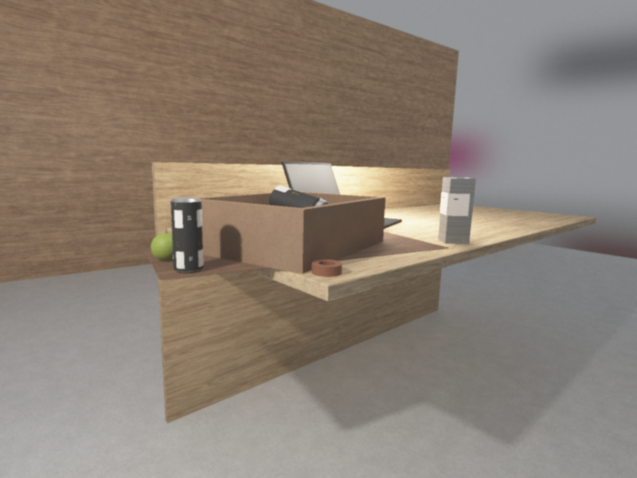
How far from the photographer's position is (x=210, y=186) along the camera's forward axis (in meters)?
1.294

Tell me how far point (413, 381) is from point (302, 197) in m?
1.047

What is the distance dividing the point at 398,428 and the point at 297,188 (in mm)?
881

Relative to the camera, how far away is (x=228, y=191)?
134.0 cm

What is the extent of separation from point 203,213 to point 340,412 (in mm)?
945

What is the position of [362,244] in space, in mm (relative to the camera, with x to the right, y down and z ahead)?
(107, 14, 944)

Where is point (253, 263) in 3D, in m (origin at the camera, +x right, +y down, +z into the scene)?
(-0.130, 0.049, 0.781)

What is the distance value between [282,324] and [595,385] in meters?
1.327

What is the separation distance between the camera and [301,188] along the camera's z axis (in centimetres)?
130.3

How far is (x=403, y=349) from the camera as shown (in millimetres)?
1907

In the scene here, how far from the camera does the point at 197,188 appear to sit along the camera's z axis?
1263 mm

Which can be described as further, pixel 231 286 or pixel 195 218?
pixel 231 286

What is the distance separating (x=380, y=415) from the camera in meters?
1.394

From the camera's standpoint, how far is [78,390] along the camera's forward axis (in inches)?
58.87

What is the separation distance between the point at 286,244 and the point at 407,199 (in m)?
1.435

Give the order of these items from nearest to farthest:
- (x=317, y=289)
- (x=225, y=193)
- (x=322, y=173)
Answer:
(x=317, y=289) → (x=225, y=193) → (x=322, y=173)

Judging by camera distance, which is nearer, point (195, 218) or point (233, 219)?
point (195, 218)

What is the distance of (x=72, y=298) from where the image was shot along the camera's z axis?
8.163 feet

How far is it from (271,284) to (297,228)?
85.4 centimetres

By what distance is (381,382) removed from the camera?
63.44 inches

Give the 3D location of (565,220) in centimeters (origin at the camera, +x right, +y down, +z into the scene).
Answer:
(104.2, -7.9, 164.3)

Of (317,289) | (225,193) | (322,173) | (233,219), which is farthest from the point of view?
(322,173)
